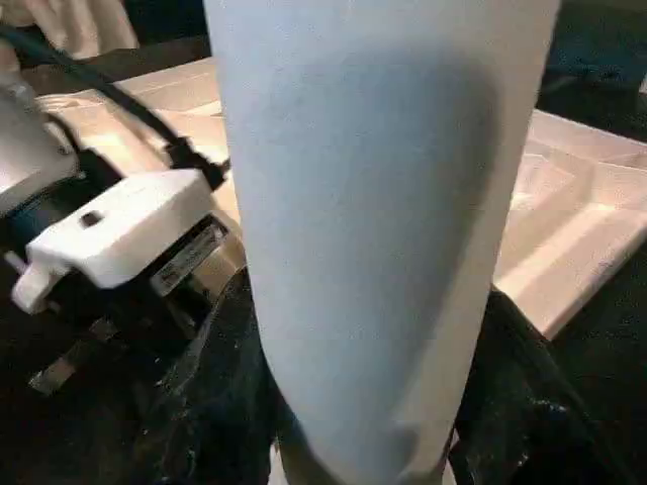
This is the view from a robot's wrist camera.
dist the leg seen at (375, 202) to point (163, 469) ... 44mm
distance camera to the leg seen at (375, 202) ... 47mm
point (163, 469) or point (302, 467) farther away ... point (302, 467)
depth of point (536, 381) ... 61mm
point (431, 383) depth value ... 67mm
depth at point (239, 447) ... 64mm
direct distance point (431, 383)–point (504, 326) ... 18mm
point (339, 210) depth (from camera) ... 48mm
